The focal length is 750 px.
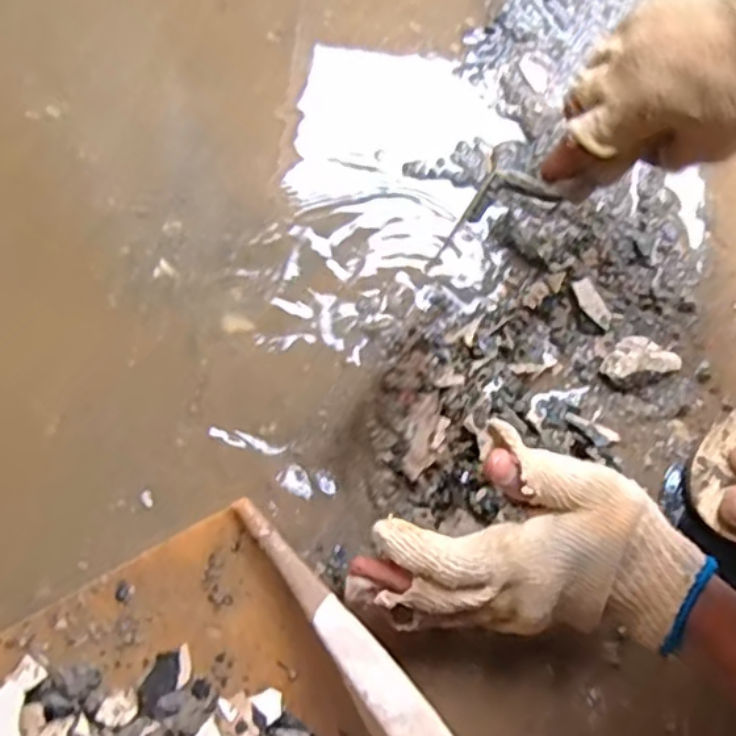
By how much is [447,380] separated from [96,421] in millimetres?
217

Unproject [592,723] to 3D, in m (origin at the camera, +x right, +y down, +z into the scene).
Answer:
(0.127, 0.201, 0.427)

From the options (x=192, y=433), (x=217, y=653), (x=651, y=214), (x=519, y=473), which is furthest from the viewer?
(x=651, y=214)

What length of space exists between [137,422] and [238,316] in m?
0.091

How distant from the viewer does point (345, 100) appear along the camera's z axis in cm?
51.6

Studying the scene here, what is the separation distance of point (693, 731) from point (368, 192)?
1.247ft

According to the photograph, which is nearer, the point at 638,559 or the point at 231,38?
the point at 638,559

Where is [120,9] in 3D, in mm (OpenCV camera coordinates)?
(-175, -253, 533)

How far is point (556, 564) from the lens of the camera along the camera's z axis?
36.1 cm

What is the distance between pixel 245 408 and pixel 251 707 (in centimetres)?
17.1

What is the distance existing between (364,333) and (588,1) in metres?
0.300

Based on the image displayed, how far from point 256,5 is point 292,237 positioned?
0.587 feet

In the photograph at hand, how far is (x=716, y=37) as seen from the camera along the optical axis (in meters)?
0.351

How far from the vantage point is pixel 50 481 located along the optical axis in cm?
45.9

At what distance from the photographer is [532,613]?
0.372 metres

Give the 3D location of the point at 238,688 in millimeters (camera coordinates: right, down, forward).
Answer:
(-70, 174, 410)

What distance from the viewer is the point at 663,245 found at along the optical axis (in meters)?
0.505

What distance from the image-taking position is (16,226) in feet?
1.632

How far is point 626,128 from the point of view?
1.228ft

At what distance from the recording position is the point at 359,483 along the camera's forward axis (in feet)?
1.487

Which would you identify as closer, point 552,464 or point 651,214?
point 552,464

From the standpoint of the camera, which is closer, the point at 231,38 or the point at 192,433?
the point at 192,433

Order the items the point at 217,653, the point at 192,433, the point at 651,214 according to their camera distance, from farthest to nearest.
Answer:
the point at 651,214
the point at 192,433
the point at 217,653
